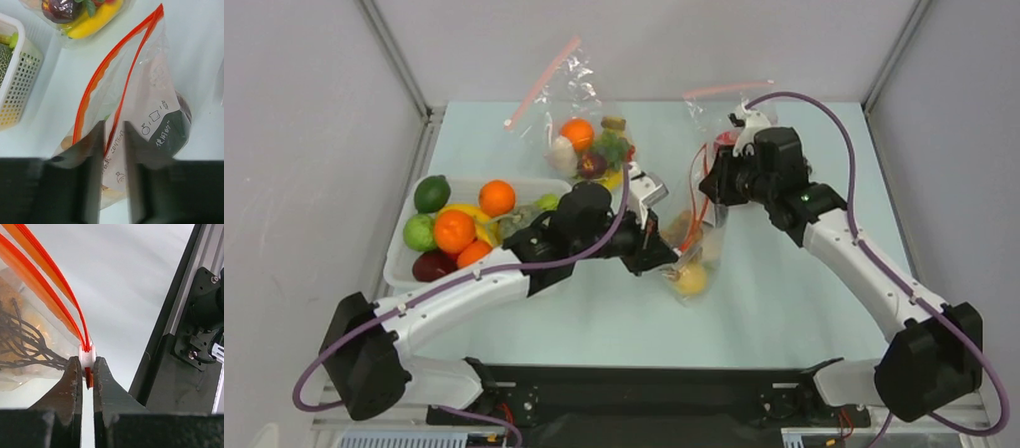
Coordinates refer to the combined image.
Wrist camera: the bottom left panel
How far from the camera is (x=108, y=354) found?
1.295 feet

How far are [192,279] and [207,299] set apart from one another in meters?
0.07

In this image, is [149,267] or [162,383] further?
[149,267]

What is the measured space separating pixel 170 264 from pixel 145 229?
0.271 ft

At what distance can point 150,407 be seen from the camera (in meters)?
0.40

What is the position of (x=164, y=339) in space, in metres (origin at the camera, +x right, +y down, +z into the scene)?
(0.087, 0.006, 0.454)

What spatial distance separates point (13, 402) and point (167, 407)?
0.23m

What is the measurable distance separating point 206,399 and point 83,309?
9.94 inches

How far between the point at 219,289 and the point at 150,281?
4.41 inches

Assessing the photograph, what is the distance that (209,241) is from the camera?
0.57 meters

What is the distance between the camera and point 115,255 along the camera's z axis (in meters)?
0.45

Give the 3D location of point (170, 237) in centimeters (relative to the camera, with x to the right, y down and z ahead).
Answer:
(11.3, -19.2, 52.2)

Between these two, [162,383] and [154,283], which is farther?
[154,283]

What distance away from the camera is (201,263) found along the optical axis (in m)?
0.54

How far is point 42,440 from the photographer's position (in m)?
0.03

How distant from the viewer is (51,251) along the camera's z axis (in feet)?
1.29

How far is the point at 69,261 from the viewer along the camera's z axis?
0.40 m

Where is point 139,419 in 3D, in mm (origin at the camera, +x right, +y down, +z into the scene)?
(4, 11, 34)

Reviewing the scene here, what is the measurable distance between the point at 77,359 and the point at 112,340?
26.6 centimetres

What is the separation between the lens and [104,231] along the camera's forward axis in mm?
449

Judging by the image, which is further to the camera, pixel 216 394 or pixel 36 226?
pixel 216 394
